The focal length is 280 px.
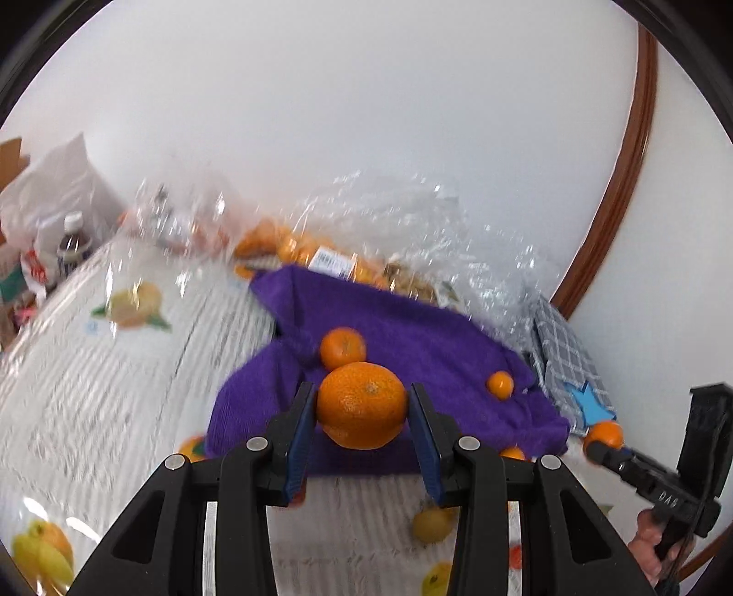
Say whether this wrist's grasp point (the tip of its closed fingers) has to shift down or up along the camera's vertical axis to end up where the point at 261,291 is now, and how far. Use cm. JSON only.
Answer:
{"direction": "up", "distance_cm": 6.1}

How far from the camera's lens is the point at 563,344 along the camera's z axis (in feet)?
1.490

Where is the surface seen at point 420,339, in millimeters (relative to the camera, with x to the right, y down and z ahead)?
(73, 27, 347)

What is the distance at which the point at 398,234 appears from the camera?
435 millimetres

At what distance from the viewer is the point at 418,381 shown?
0.920ft

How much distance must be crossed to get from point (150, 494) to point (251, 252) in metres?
0.350

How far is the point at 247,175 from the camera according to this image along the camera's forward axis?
390 mm

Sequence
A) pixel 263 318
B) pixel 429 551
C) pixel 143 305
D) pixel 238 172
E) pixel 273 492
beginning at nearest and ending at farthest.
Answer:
pixel 273 492 → pixel 429 551 → pixel 143 305 → pixel 263 318 → pixel 238 172

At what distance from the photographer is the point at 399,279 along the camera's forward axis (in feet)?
1.381

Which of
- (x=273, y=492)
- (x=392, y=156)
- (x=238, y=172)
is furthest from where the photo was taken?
(x=392, y=156)

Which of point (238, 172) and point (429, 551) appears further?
point (238, 172)

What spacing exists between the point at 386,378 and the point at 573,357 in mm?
535

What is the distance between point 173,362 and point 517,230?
0.648 meters

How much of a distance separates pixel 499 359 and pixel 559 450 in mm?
162

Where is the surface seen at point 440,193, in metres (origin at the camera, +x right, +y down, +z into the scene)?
(0.145, -0.228, 0.467)

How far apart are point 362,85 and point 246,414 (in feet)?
1.545

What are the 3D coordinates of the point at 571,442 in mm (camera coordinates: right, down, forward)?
(298, 177, 289)

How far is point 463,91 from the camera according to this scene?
1.162 feet

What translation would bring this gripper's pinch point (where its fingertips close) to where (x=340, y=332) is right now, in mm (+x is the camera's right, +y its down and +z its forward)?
(-18, -22, 114)

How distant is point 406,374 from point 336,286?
0.416 ft

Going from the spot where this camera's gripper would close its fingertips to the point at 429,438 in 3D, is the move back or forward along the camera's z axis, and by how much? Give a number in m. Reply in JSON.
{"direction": "back", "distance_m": 0.048}

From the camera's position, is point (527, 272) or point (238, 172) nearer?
point (527, 272)

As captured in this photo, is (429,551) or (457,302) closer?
(429,551)

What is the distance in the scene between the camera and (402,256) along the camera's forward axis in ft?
1.439

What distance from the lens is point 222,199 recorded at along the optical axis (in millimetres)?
227

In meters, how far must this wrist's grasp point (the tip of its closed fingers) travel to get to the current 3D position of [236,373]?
0.085

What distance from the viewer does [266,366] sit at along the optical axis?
175mm
